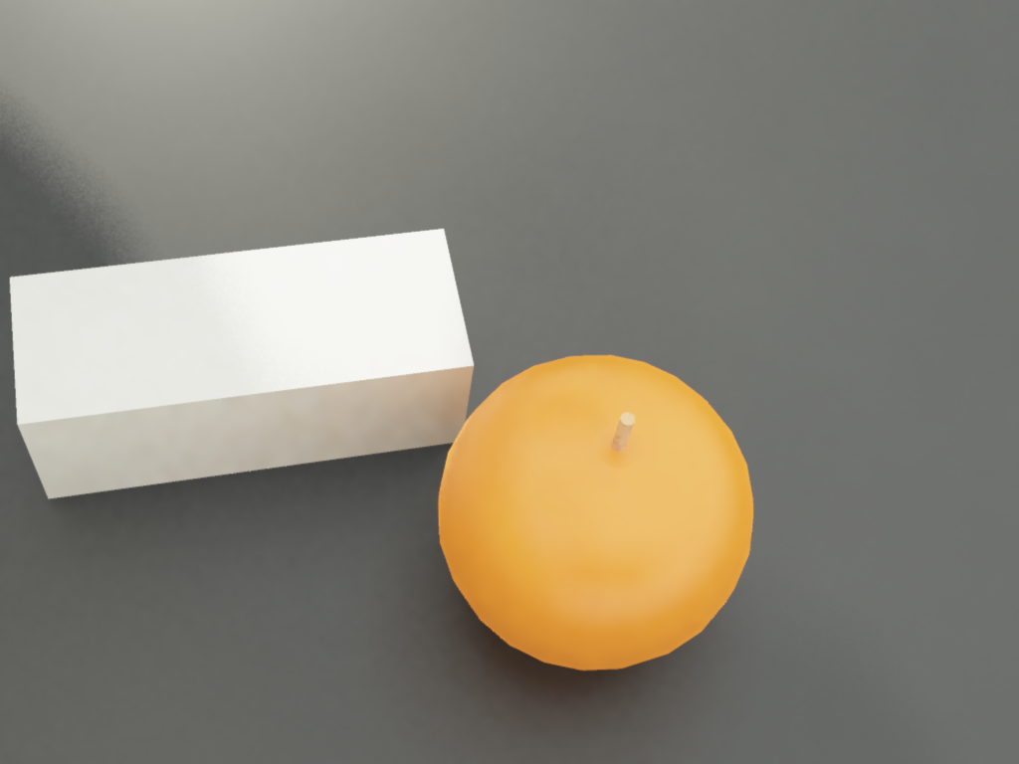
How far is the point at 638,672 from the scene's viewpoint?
0.970 ft

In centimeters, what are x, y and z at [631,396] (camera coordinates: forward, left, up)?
(26.5, -2.2, -0.3)

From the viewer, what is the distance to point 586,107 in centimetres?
36.6

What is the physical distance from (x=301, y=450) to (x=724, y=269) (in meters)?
0.111

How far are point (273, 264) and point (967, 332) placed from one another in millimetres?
163

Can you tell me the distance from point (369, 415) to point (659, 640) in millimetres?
76

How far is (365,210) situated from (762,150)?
0.100m

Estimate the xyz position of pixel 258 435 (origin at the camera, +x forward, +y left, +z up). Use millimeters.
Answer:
(296, 51, -11)

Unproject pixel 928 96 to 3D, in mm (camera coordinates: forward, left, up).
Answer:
(380, -108, 74)

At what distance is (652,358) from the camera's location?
0.332 metres

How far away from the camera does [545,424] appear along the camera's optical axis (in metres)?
0.261

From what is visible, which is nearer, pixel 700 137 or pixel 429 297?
pixel 429 297

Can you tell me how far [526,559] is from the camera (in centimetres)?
25.6

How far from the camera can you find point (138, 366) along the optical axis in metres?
0.281

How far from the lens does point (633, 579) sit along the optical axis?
0.834 feet

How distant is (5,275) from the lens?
32.6cm

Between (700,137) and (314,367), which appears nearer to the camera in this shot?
(314,367)

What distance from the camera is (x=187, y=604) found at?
0.293 meters

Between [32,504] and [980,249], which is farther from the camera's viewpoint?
[980,249]

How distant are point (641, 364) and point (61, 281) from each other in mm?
115

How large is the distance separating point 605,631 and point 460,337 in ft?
0.222
